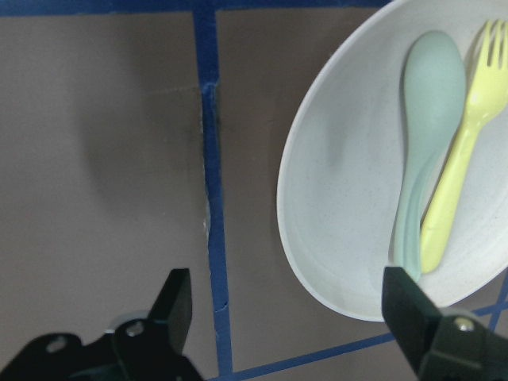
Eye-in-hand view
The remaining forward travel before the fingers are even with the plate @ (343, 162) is 6.5 cm.
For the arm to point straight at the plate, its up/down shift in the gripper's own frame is 4.2 cm up.
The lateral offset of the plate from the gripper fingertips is 3.5 cm right.
